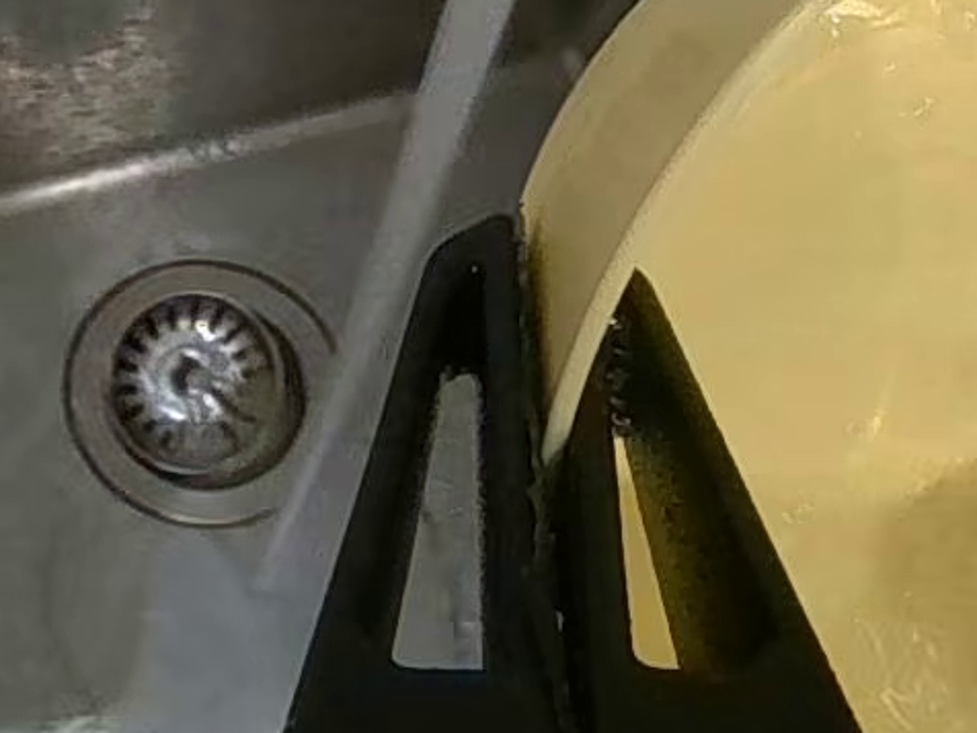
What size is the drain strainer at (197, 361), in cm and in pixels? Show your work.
Actual size ≈ 11.3 cm
Edge pixels: (147, 510), (230, 265)
Apparent size = √((230 - 147)² + (510 - 265)²) = 259 px
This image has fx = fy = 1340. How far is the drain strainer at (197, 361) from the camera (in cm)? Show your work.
Distance from the camera = focal length × actual size / apparent size = 1340 × 11.3 / 259 = 58.5 cm
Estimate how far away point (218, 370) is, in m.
0.571
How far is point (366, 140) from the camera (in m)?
0.618
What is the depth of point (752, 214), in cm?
16.3
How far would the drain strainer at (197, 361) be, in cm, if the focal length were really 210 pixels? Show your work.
Distance from the camera = focal length × actual size / apparent size = 210 × 11.3 / 259 = 9.2 cm
